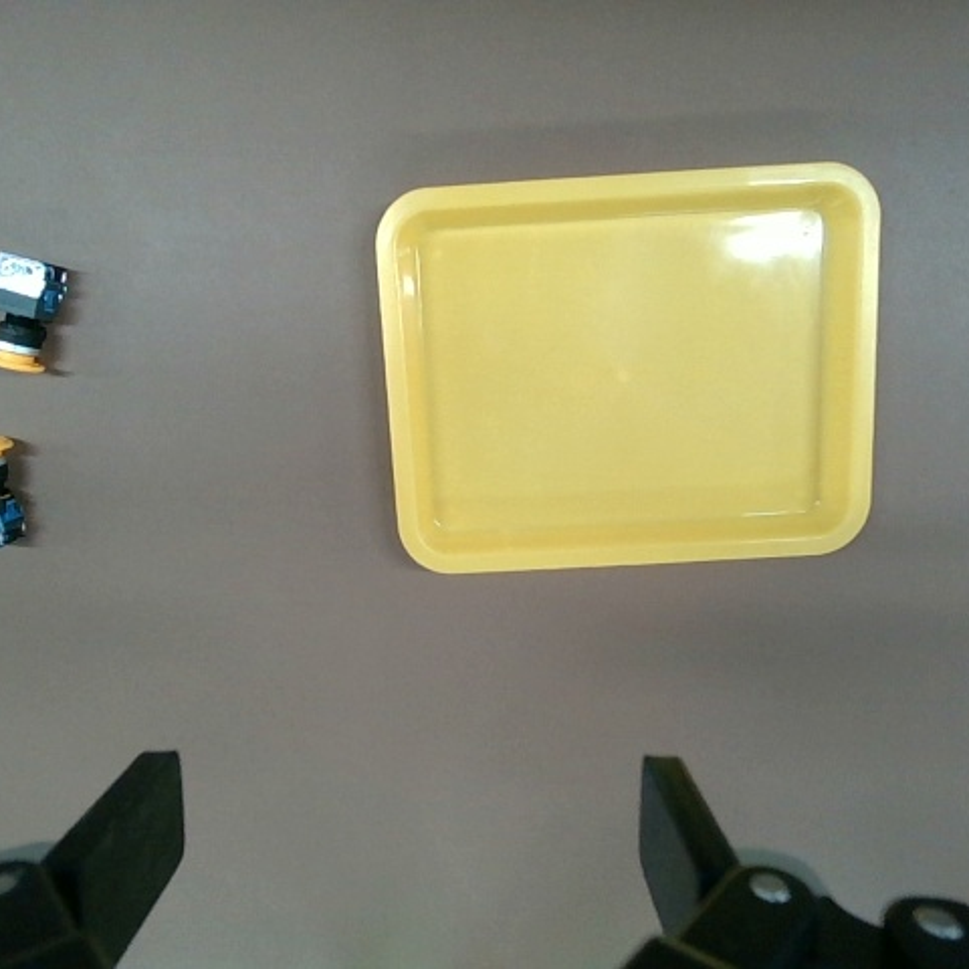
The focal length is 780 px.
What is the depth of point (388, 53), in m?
0.52
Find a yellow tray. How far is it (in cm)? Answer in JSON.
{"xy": [630, 358], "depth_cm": 55.5}
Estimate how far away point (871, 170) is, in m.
0.53
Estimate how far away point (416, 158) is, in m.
0.54
